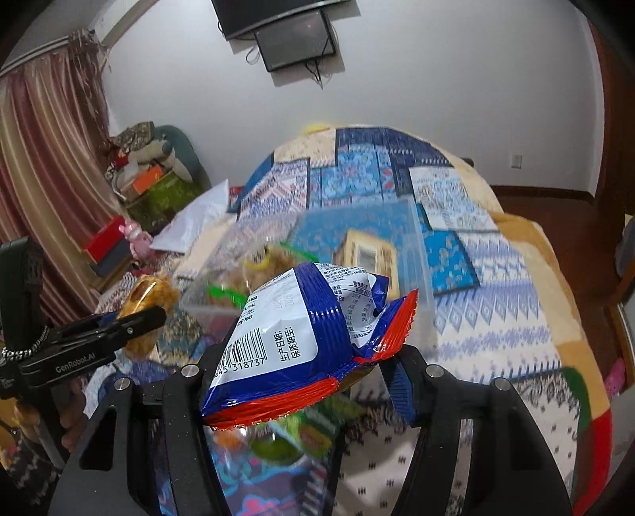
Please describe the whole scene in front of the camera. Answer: A gripper holds up a shiny packet in a room with pale walls, above a bed covered with a patchwork-patterned spread. A clear plastic container with a few packaged items sits on the bed behind it. Striped curtains and a pile of assorted belongings are on the left, and a dark screen is mounted high on the wall.
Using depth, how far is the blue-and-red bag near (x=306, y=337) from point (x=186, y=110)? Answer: 184.2 cm
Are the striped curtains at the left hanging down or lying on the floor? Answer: Hanging down
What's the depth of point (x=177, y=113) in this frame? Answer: 131.4 cm
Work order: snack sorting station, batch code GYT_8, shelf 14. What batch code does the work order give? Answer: GYT_8
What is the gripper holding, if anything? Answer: A blue, white and red snack packet
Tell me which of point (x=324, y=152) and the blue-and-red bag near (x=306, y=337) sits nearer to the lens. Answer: the blue-and-red bag near (x=306, y=337)
